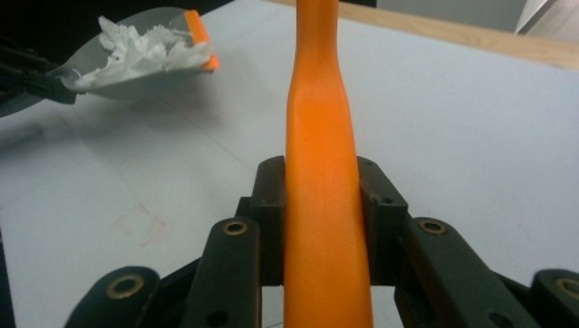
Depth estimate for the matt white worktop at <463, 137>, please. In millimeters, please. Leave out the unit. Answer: 266
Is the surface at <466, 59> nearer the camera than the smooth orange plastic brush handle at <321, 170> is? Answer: No
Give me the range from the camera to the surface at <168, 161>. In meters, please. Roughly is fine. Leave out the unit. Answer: 0.30
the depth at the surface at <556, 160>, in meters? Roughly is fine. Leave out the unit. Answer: 0.23
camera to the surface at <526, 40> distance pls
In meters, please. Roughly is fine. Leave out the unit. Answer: 0.39
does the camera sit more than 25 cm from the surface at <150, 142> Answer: Yes
